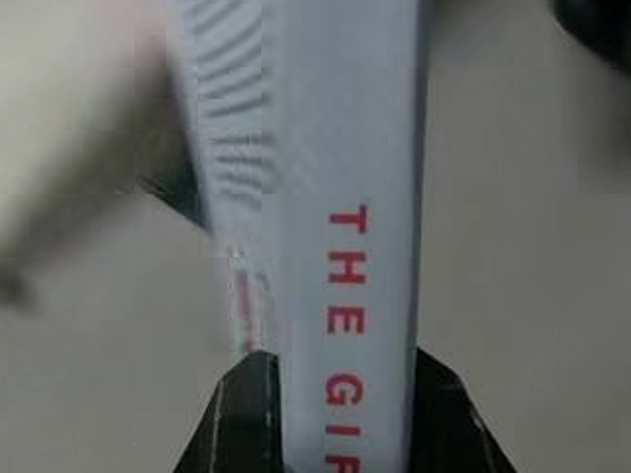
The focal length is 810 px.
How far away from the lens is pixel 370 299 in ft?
0.228

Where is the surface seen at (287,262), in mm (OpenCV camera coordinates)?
(-2, 3, 70)

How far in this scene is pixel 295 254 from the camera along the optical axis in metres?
0.070

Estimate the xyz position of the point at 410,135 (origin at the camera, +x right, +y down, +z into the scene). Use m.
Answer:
(0.008, -0.008, 0.069)

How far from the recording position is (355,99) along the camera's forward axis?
6.9 cm

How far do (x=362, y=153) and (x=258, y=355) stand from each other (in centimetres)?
3.2

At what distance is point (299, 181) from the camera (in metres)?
0.069

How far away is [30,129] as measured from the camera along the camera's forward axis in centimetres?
21.7

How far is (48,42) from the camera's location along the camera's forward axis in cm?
20.5

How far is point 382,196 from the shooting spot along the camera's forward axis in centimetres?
6.9

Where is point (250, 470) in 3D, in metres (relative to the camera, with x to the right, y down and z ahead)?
(-0.006, 0.021, 0.072)

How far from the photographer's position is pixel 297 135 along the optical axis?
69 millimetres

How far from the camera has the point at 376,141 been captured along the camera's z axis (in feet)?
0.225
